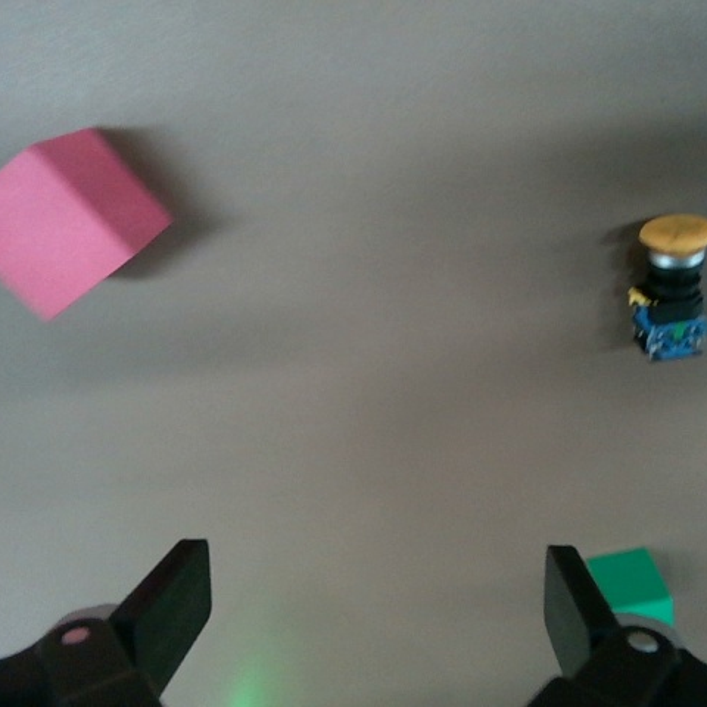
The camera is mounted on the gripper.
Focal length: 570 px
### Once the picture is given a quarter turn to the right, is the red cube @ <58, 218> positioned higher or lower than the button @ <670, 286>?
Higher.

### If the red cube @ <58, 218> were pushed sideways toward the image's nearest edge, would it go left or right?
Left.

